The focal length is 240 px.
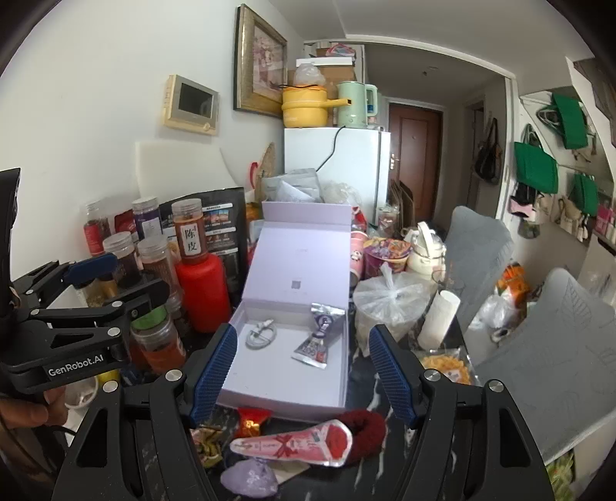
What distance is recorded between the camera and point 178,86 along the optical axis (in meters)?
0.432

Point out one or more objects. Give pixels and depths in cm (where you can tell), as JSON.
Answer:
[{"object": "fridge", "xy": [335, 170], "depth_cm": 105.1}, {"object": "pink packet", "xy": [296, 444], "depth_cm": 23.5}, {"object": "cable", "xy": [261, 334]}, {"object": "sachet", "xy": [316, 343], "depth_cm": 41.2}, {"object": "red scrunchie", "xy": [365, 428], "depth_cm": 25.2}]

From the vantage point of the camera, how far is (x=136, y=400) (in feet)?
0.199

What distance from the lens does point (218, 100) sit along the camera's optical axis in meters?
0.609

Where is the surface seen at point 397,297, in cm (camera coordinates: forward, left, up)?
(42.7, -18.0, -6.5)

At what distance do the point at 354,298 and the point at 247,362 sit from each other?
0.788 ft

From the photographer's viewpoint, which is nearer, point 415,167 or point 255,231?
point 255,231

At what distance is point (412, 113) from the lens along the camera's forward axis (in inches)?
116.65

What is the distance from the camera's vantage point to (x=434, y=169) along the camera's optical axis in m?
3.255

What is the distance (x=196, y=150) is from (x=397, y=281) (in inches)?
25.92

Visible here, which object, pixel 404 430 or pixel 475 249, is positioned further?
pixel 475 249

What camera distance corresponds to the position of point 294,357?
41.9cm

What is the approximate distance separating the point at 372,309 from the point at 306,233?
0.253 metres

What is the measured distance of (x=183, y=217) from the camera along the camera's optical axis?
1.260 feet

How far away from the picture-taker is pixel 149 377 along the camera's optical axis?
34.7 centimetres

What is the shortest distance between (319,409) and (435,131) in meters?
4.129

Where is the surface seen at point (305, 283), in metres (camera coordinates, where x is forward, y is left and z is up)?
(0.501, -0.004, -0.042)
